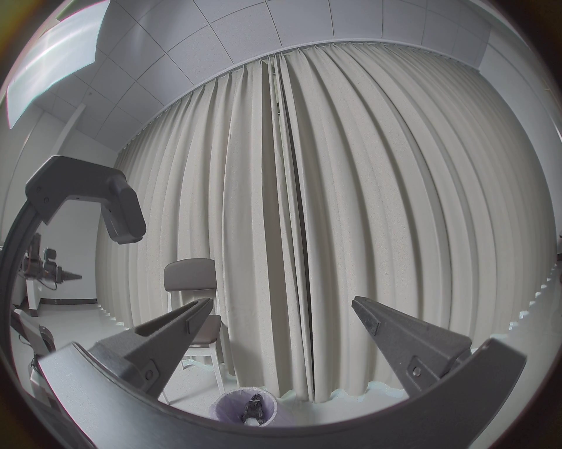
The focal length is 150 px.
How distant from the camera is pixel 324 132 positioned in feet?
2.42

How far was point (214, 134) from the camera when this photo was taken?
101.4 cm

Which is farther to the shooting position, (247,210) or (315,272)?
(247,210)

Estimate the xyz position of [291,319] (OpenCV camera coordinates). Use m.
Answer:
(0.048, 0.403, 0.585)

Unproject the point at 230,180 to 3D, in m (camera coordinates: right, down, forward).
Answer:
(-0.282, -0.256, 0.812)

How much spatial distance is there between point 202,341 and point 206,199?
0.90m

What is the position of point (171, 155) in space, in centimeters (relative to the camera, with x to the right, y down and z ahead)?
(-99.6, -64.4, 112.2)

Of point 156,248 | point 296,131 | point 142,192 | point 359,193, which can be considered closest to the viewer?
point 359,193

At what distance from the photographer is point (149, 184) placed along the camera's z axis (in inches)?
43.95

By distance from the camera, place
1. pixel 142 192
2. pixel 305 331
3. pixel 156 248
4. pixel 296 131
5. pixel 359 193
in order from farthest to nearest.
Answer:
pixel 142 192 → pixel 156 248 → pixel 296 131 → pixel 359 193 → pixel 305 331

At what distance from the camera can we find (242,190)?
0.83 meters

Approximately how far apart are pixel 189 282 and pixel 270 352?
64.7 centimetres

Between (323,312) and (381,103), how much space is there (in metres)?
1.17

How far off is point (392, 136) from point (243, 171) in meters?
0.86

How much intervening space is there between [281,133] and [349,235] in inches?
27.67

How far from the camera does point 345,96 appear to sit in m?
0.73

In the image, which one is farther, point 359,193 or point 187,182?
point 187,182

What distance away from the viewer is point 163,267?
891 millimetres

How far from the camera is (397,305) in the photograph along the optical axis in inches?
19.90

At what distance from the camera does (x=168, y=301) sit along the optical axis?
79.3cm

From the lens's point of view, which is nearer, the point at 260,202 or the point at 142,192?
the point at 260,202

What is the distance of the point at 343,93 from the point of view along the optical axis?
74.0 centimetres

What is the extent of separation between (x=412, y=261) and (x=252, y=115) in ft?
4.19
